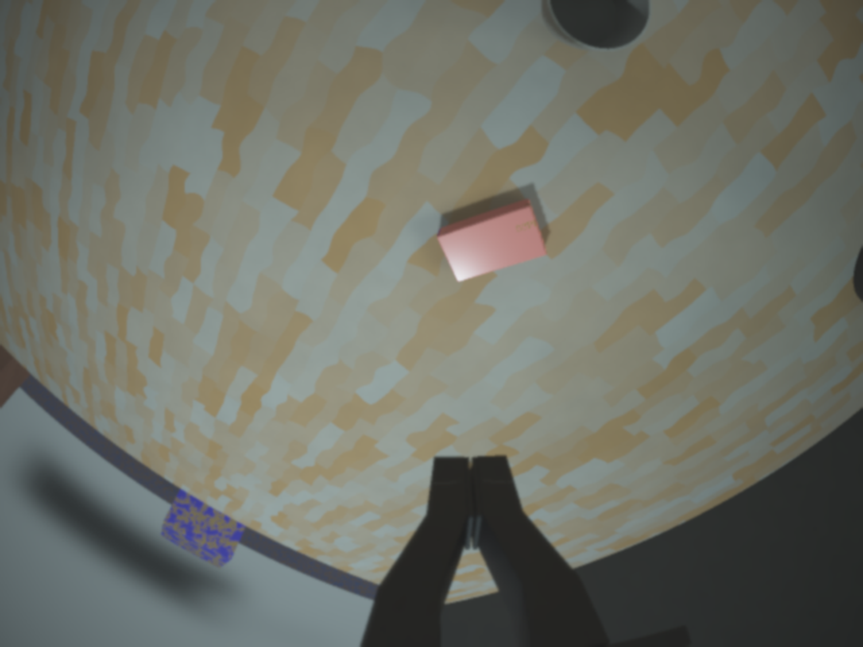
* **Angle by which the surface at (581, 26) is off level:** 0 degrees
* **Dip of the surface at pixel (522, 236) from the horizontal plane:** 0 degrees
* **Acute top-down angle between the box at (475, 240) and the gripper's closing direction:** 24 degrees
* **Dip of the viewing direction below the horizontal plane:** 53 degrees
